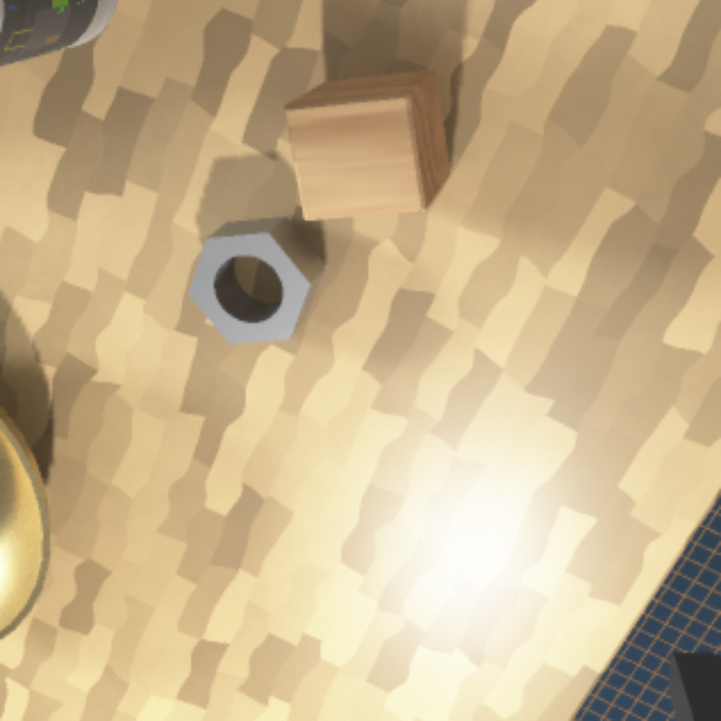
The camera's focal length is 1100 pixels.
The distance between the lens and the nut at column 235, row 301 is 0.396 metres.
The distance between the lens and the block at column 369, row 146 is 0.323 metres.
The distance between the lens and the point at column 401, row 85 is 0.332 metres.
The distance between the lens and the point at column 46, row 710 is 0.509 metres.
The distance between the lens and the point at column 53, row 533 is 0.469 metres.
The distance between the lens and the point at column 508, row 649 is 0.440 metres.
